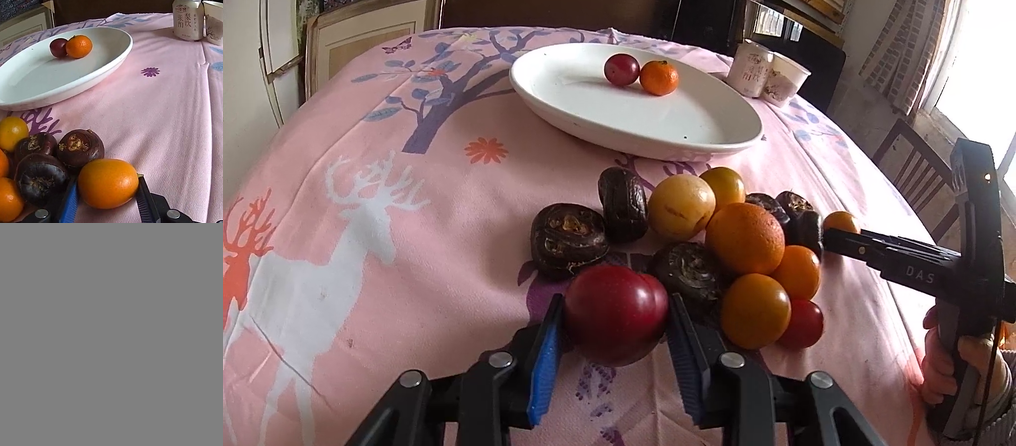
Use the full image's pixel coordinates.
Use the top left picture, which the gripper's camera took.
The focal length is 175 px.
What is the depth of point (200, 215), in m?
0.102
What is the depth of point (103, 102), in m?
0.198
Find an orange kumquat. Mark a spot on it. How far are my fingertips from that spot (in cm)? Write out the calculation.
Where the fingertips would meet: pixel (109, 185), depth ≈ 12.9 cm
Orange kumquat: pixel (108, 183), depth ≈ 10.4 cm
Forward = object depth − fingertip depth = 10.4 − 12.9 = -2.5 cm
Right of the fingertips ≈ -0.1 cm
Down from the fingertips ≈ -0.8 cm
Distance = √(forward² + right² + down²) = √((-2.5)² + (-0.1)² + (-0.8)²) = 2.6 cm
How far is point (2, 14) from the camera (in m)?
1.017
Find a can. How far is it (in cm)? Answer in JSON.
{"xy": [188, 18], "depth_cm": 24.9}
